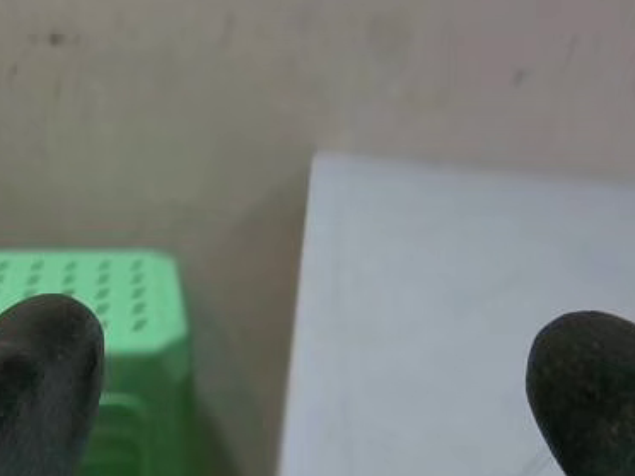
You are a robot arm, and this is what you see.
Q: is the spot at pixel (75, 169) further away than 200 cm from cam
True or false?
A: false
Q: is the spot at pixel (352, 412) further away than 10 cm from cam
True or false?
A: true
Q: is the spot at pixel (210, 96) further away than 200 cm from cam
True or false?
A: false
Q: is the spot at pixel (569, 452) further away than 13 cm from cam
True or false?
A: false
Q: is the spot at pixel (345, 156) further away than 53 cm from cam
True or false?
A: true
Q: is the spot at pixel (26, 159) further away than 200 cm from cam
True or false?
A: false
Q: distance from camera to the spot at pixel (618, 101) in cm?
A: 89.4 cm
